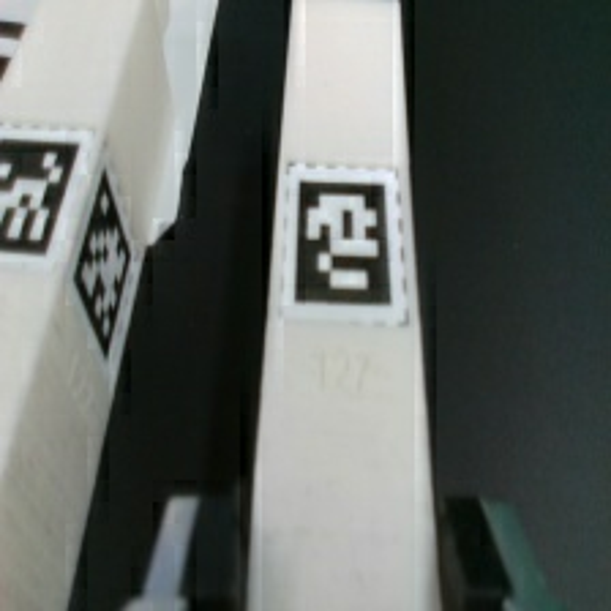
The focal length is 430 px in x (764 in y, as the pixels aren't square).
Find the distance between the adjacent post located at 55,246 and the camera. In this image, the depth of the adjacent post located at 55,246 is roughly 9.1 centimetres.
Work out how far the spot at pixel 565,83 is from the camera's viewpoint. From the viewpoint of this photo, the spot at pixel 565,83 is 15.6 centimetres away.
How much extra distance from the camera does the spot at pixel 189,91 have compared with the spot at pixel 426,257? Measured from the camera, the spot at pixel 189,91 sits behind the spot at pixel 426,257 by 2.5 centimetres.
